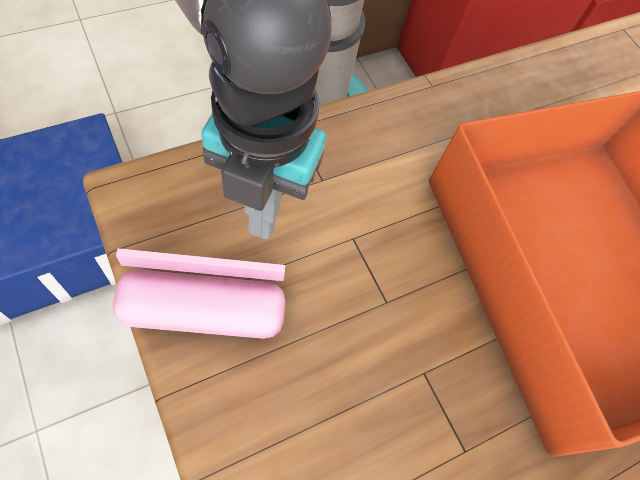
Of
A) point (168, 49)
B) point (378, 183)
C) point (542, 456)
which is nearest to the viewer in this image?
point (542, 456)

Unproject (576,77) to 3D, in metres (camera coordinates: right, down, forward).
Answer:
(0.398, -0.252, 0.833)

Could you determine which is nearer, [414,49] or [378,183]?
[378,183]

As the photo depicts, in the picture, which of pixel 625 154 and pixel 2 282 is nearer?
pixel 625 154

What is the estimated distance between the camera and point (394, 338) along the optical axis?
0.61 meters

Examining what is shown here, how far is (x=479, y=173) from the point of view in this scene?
1.920 ft

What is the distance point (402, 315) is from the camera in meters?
0.63

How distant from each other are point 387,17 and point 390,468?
1568mm

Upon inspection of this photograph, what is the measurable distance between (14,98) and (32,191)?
550mm

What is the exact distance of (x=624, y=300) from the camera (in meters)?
0.67

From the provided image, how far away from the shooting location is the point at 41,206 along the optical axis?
1270 millimetres

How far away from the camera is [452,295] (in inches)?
25.44

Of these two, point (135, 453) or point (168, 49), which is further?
point (168, 49)

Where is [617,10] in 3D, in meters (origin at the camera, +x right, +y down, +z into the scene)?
(1.075, -0.830, 1.939)

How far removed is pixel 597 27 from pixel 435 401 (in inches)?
27.35

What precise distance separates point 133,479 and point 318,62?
1.23 metres

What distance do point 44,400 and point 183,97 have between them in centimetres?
97.9

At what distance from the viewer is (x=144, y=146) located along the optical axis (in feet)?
5.36

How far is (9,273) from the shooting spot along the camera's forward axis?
3.910 feet

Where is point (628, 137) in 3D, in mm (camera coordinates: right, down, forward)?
(416, -138, 723)

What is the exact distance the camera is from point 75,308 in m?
1.40

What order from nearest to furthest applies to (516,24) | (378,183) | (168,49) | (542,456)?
(542,456), (378,183), (516,24), (168,49)

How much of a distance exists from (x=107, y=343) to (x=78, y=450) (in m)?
0.26
